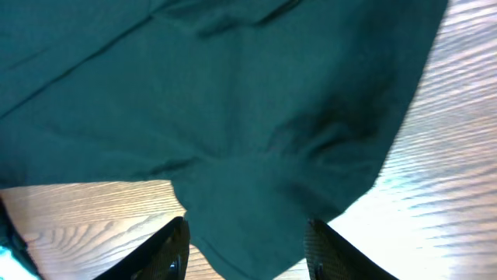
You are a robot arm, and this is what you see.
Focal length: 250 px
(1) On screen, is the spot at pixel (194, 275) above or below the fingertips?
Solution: The spot at pixel (194, 275) appears below the fingertips in the picture.
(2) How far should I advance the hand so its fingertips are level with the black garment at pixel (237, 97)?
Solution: That'd be 14.7 centimeters.
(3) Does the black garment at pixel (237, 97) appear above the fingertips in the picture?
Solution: Yes.
